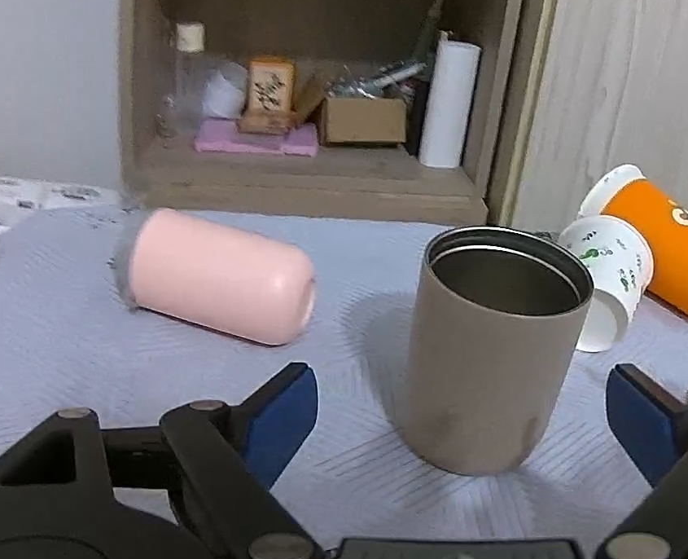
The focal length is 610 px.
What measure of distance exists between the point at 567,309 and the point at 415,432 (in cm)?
9.4

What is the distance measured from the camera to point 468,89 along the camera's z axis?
792 mm

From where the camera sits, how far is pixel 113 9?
3.166 feet

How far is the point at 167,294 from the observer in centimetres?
34.8

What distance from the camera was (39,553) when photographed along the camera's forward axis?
0.199 feet

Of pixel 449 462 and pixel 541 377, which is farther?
pixel 449 462

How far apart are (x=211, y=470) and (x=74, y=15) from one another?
112.4 centimetres

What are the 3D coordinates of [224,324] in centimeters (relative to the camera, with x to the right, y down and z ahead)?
(-7.1, 2.7, 35.2)

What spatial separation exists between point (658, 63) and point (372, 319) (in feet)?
1.784

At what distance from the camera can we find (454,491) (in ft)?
0.907

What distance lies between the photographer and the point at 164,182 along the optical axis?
2.495ft

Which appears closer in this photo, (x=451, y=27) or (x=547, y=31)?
(x=547, y=31)

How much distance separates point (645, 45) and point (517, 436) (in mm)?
599

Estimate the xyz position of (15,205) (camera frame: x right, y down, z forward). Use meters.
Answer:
(-0.539, -0.106, 0.878)

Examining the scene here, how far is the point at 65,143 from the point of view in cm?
109.7

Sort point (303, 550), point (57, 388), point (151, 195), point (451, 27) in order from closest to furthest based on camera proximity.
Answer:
point (303, 550) < point (57, 388) < point (151, 195) < point (451, 27)

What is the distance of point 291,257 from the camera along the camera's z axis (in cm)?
34.7

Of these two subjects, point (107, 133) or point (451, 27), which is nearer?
point (451, 27)

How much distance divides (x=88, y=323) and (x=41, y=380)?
0.190 feet

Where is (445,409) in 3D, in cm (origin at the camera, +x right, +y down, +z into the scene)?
(4.4, 5.8, 26.6)

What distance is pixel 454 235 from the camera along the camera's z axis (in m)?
0.275

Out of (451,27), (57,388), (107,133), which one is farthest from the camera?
(107,133)

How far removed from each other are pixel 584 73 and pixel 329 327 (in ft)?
1.627
